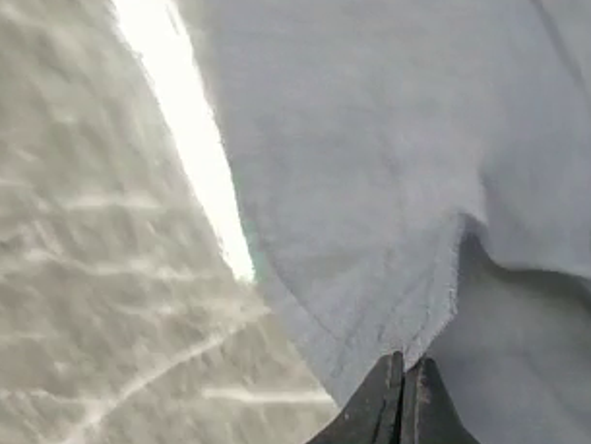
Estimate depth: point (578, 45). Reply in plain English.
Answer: Roughly 28.7 centimetres from the viewpoint.
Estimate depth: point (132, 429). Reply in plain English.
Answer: Roughly 32.9 centimetres from the viewpoint.
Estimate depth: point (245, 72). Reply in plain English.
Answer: Roughly 32.6 centimetres from the viewpoint.
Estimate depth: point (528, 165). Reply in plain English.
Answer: Roughly 28.8 centimetres from the viewpoint.
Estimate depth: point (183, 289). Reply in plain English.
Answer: Roughly 32.7 centimetres from the viewpoint.
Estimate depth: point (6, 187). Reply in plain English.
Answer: Roughly 34.8 centimetres from the viewpoint.
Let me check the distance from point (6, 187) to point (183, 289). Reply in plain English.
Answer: Around 8.8 centimetres.
